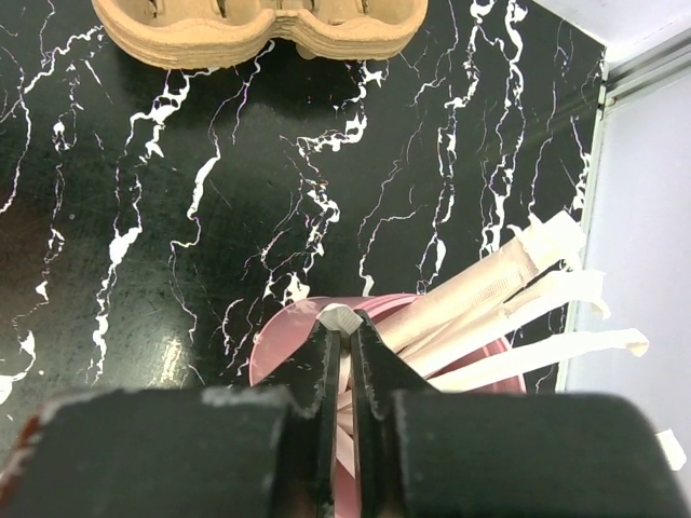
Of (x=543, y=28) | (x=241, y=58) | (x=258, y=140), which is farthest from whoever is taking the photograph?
(x=543, y=28)

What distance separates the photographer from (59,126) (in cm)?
27.3

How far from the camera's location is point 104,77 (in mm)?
284

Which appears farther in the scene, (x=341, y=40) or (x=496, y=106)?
(x=496, y=106)

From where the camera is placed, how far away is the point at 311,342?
0.110 meters

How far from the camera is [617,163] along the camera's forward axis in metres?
0.461

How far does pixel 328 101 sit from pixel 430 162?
0.100 metres

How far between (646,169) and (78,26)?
512 millimetres

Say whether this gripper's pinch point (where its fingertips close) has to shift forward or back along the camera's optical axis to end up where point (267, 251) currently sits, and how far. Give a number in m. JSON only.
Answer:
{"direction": "forward", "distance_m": 0.163}

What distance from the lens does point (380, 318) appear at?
18.3 cm

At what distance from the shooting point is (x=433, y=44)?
378mm

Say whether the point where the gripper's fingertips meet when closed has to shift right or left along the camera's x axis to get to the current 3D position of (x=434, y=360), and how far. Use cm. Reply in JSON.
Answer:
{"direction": "right", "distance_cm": 3.5}

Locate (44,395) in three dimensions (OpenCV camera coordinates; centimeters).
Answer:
(-18.9, 8.2, 25.8)

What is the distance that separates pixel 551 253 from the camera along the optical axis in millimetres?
135

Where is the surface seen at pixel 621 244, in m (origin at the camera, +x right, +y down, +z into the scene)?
(0.279, -0.020, 0.431)

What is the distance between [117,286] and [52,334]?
0.046 m

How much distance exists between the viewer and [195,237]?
296 millimetres

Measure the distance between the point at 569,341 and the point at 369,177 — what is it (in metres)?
0.229

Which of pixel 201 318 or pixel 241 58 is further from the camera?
pixel 201 318

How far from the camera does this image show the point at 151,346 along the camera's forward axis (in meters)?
0.281

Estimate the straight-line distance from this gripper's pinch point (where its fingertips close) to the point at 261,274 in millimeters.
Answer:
173

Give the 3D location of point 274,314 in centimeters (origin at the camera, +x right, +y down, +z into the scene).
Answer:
(-5.5, 3.7, 31.0)

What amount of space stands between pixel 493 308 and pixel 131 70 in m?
0.288

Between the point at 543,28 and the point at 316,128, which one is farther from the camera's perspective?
the point at 543,28

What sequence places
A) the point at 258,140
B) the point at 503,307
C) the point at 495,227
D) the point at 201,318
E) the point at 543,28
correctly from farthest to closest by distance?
the point at 543,28 → the point at 495,227 → the point at 258,140 → the point at 201,318 → the point at 503,307

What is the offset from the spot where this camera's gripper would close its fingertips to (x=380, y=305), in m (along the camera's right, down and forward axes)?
(0.015, -0.001, 0.033)

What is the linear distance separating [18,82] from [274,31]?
6.55 inches
